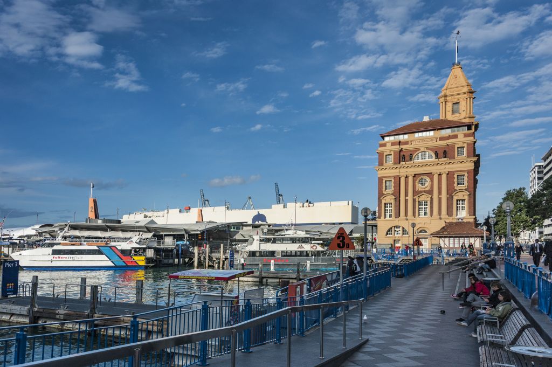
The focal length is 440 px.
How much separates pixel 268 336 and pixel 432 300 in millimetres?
11397

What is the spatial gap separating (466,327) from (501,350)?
444cm

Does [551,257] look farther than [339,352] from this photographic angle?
Yes

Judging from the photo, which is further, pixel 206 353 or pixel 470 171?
pixel 470 171

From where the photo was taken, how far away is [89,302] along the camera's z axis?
25.7 m

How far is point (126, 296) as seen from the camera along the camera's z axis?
36.5 meters

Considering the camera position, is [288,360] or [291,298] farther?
[291,298]

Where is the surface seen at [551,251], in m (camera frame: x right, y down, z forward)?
(14.64, 3.63, 23.28)

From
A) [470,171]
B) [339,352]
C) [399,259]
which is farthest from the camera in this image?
[470,171]

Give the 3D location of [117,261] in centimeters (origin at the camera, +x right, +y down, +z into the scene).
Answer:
(-2302, 1130, 6381)

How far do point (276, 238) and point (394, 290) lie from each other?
39.2m

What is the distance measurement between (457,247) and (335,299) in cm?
4502

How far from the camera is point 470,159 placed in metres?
72.9

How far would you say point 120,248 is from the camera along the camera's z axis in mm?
66688

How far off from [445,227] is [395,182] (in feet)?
79.0

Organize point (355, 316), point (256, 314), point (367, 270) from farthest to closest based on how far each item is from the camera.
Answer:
point (367, 270) → point (355, 316) → point (256, 314)

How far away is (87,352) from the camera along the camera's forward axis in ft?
12.5

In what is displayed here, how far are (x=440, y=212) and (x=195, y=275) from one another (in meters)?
60.7

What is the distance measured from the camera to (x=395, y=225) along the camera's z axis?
7888 centimetres

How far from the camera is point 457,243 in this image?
56156 millimetres

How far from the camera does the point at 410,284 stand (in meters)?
26.6

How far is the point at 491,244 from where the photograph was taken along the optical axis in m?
37.3

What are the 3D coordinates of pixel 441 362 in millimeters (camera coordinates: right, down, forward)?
(3709, 4030, 9844)
